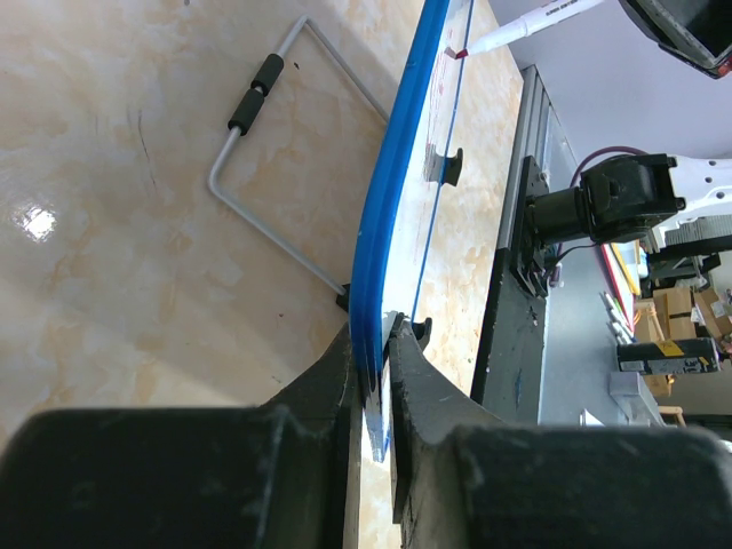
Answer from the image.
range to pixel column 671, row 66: 25.7 inches.
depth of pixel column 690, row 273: 159.5 inches.
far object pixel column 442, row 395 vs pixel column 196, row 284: Pixel column 196, row 284.
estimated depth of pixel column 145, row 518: 1.2 inches.
